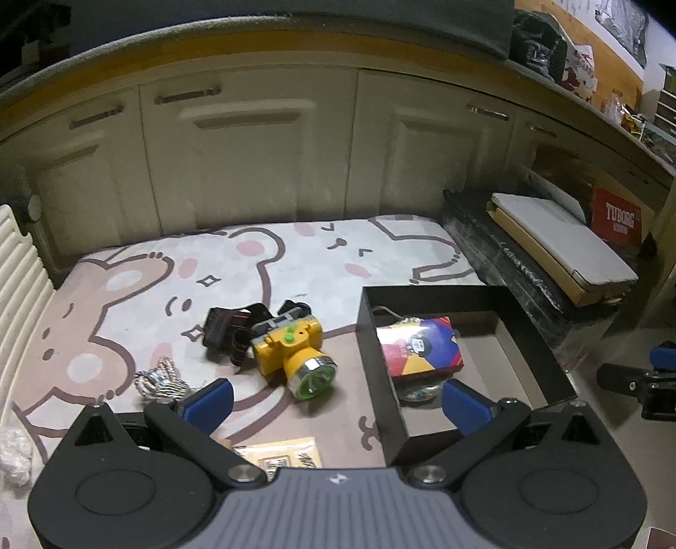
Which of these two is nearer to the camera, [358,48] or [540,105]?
[358,48]

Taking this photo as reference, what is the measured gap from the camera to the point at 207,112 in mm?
392

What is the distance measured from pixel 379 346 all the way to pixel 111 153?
1.698 ft

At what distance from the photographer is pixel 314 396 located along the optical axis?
0.30m

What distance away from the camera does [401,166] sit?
539mm

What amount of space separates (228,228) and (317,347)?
311 mm

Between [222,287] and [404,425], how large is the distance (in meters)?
0.31

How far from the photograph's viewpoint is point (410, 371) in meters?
0.29

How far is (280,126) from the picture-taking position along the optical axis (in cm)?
44.2

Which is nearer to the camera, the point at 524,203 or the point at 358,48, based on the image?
the point at 358,48

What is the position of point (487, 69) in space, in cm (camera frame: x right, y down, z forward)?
(26.7, -42.4, 38.9)

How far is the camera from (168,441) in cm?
7.2

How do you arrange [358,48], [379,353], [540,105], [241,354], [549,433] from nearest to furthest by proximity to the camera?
[549,433]
[379,353]
[241,354]
[358,48]
[540,105]

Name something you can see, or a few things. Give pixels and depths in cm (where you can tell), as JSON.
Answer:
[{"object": "cartoon-print mat", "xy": [262, 270], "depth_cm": 44.9}, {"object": "clear bag", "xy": [416, 391]}, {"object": "yellow headlamp", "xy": [292, 351], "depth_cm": 29.4}, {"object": "colourful small carton", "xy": [421, 349], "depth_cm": 30.7}, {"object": "braided cord", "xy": [159, 380]}]

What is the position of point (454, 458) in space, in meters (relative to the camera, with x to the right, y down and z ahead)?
(0.028, 0.036, 0.066)

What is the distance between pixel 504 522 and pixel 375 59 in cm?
54.0

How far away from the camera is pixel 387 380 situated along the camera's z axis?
0.835 feet

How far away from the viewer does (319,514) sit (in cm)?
5.0
